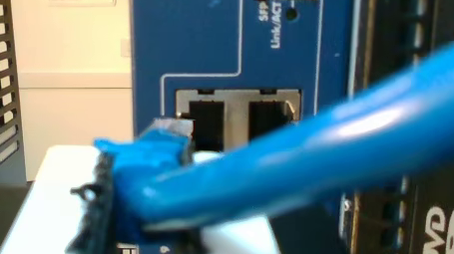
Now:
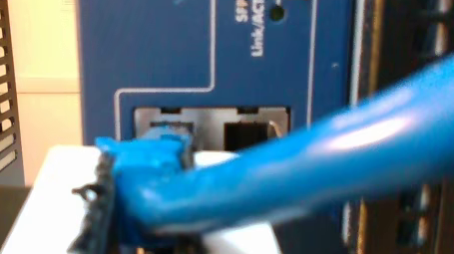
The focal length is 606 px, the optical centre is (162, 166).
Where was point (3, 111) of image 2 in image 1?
[5, 103]
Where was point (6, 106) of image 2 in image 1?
[8, 98]
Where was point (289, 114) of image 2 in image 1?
[301, 94]
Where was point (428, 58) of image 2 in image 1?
[410, 50]
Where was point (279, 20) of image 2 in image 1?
[293, 19]
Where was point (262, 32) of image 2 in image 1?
[280, 29]
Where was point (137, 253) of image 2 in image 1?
hidden
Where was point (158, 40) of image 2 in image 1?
[196, 35]
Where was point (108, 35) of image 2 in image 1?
[156, 30]
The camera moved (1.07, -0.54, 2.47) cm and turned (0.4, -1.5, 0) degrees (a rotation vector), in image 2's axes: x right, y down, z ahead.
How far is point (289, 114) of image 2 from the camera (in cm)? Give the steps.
Match in image 1: (301, 94)
Lens distortion: small
With the camera's turn undone = (301, 94) rotated by (-0.4, 1.5, 0) degrees = (318, 98)
Shift in x = 318 - 289 = 29 px
Pixels from centre = 318 - 162 = 156 px
Depth = (focal length * move right - pixels from centre * move ahead) / shift = (606 * 1.07 - 156 * 2.47) / 29 = (648.42 - 385.32) / 29 = 263.1 / 29 = 9.1 cm
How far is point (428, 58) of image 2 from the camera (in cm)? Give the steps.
Match in image 1: (410, 50)
Lens distortion: small
With the camera's turn undone = (410, 50) rotated by (-0.4, 1.5, 0) degrees = (428, 53)
Shift in y = 53 - 58 = -5 px, too small to triangulate
Estimated depth ~ 8.6 cm
